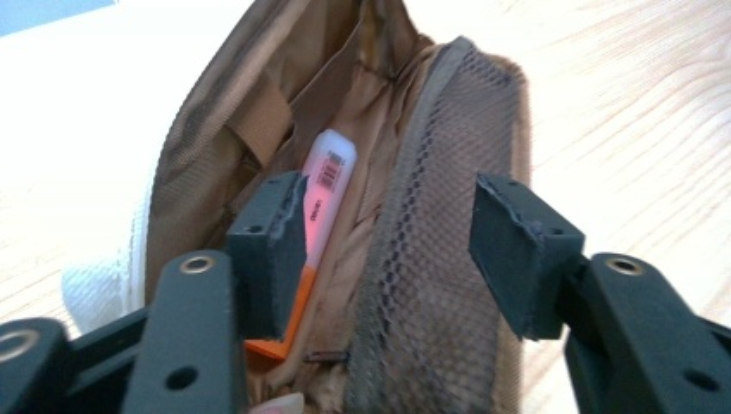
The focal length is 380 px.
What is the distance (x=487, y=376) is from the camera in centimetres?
11.9

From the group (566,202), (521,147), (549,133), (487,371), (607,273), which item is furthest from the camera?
(549,133)

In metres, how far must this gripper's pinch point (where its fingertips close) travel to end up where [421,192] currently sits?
0.04

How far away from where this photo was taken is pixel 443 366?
116mm

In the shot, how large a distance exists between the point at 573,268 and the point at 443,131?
10.3 centimetres

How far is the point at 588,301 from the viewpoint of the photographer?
68 millimetres

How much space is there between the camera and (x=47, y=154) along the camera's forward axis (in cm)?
24.1

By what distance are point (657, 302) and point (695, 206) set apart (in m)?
0.20

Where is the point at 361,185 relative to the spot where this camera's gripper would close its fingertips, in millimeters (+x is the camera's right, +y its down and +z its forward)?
(-7, -8, 102)

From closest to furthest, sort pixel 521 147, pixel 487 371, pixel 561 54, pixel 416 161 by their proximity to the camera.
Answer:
pixel 487 371 < pixel 416 161 < pixel 521 147 < pixel 561 54

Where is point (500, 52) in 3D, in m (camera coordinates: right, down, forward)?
(0.107, -0.122, 0.294)

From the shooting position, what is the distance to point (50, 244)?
201 millimetres

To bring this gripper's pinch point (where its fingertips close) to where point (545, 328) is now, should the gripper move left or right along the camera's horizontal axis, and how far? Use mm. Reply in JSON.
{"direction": "right", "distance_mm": 35}

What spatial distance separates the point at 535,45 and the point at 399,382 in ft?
0.95

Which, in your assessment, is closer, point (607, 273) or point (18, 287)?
point (607, 273)

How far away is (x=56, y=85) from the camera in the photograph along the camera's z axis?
28.4 centimetres

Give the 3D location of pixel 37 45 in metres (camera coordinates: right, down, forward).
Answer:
(-0.280, -0.138, 0.317)

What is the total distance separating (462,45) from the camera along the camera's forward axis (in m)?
0.20

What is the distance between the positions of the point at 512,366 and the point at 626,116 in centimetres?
21.0

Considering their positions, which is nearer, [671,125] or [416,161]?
[416,161]

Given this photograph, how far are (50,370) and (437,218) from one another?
0.390 ft

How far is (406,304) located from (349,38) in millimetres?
148

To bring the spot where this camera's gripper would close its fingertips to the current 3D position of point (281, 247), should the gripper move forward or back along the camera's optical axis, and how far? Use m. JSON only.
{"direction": "back", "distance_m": 0.025}

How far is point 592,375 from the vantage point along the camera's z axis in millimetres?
64

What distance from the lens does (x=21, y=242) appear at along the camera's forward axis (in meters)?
0.20

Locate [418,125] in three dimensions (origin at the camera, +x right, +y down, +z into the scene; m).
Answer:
(0.023, -0.037, 0.167)
